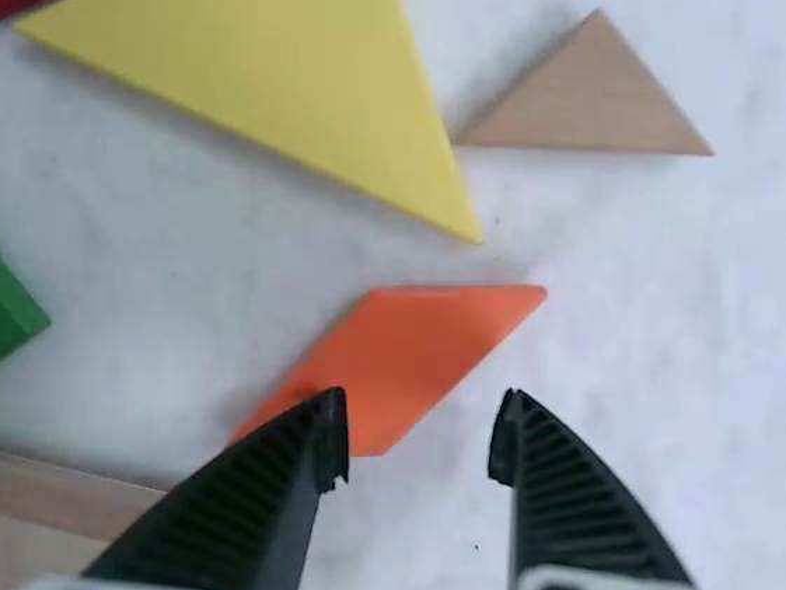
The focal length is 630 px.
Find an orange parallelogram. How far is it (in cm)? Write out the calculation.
Location: (405, 351)
Edge pixels: (342, 317), (432, 409)
Apparent size = sqrt((432 - 342)**2 + (409 - 317)**2) = 129 px
Actual size ~ 2.8 cm
Distance = focal length * actual size / apparent size = 630 * 2.8 / 129 = 13.7 cm
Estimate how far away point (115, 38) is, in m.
0.11
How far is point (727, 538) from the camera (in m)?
0.14
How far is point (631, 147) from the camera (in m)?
0.12
